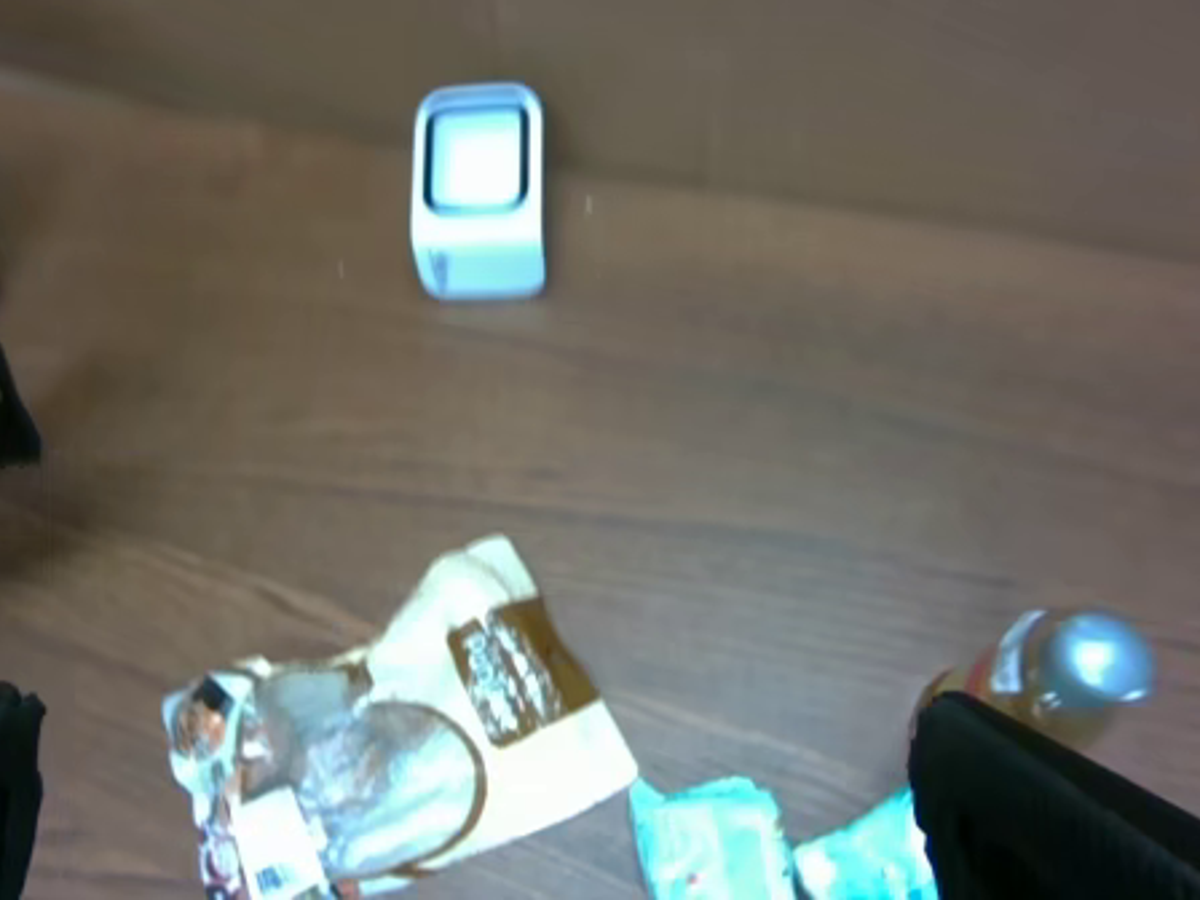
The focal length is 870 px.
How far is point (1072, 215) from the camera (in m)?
0.562
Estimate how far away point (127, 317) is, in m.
0.675
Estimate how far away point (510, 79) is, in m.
0.637
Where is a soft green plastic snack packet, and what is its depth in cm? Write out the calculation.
Location: (708, 829)
Edges: (638, 845), (782, 837)
Size in the image = √((782 − 638)² + (845 − 837)²) = 144 px
Real size ≈ 6.7 cm
Depth = focal length × real size ÷ size in the image = 870 × 6.7 ÷ 144 = 40.5 cm
